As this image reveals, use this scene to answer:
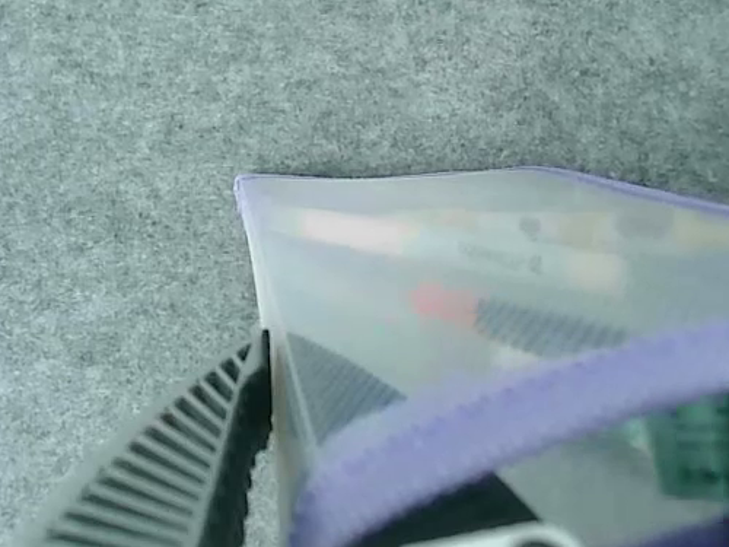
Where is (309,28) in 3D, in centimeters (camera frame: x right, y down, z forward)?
(-2.5, -11.0, 29.1)

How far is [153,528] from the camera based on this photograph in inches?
3.19

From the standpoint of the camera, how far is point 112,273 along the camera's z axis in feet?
0.908

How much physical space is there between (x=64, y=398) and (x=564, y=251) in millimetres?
210

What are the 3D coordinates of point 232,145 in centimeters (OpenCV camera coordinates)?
(-5.8, -5.6, 28.4)

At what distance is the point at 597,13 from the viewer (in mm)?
294

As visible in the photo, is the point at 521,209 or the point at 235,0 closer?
the point at 521,209

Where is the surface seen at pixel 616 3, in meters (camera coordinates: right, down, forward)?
(0.111, -0.119, 0.295)

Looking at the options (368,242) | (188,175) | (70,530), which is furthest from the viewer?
(188,175)

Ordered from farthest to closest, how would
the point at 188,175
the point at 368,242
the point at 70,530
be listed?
1. the point at 188,175
2. the point at 368,242
3. the point at 70,530

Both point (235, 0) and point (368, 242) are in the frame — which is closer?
point (368, 242)

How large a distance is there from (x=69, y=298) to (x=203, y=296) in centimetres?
5.8

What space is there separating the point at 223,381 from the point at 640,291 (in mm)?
179

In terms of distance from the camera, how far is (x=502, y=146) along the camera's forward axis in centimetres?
28.6

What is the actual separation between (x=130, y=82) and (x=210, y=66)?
37mm

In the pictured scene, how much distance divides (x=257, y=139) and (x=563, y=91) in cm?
13.5

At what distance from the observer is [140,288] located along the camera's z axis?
0.276 metres

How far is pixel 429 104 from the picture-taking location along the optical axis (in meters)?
0.288

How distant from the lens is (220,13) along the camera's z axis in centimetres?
29.2

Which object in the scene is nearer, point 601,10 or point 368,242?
point 368,242

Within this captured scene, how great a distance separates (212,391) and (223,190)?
179mm

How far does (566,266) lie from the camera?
0.828 feet

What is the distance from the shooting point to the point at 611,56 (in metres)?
0.292
